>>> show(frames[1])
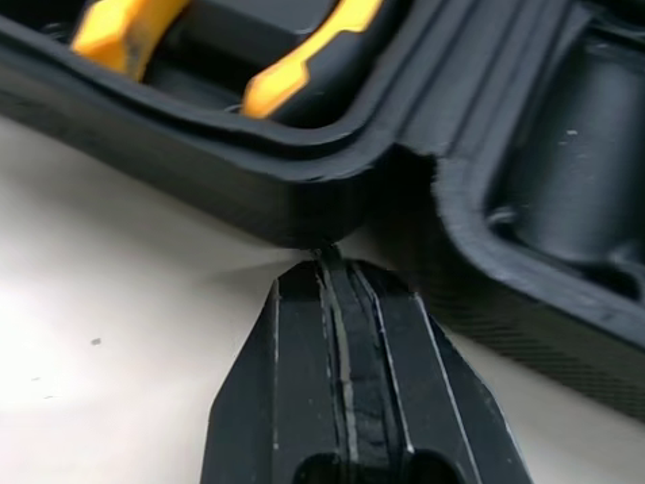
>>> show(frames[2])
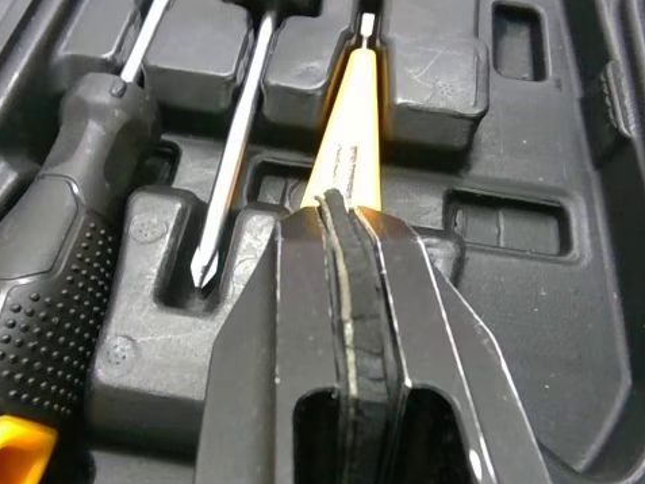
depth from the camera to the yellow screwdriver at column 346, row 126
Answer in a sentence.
Looking through the camera, the yellow screwdriver at column 346, row 126 is about 11.4cm away.
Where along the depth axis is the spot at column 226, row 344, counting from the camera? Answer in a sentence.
The spot at column 226, row 344 is at a depth of 6.2cm.
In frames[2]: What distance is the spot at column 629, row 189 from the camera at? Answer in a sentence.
From the lens, the spot at column 629, row 189 is about 11.0cm away.
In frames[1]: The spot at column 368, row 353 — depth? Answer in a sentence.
Relative to the camera, the spot at column 368, row 353 sits at a depth of 6.5cm.
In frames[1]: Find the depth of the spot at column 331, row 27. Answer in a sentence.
The range from the camera to the spot at column 331, row 27 is 9.3cm.
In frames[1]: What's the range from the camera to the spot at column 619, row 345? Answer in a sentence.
The estimated depth of the spot at column 619, row 345 from the camera is 6.8cm.
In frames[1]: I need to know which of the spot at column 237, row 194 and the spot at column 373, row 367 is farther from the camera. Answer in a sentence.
When the spot at column 237, row 194 and the spot at column 373, row 367 are compared by camera distance, the farther is the spot at column 237, row 194.
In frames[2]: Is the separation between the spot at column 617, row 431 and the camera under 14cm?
yes
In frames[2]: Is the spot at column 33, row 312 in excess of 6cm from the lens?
yes
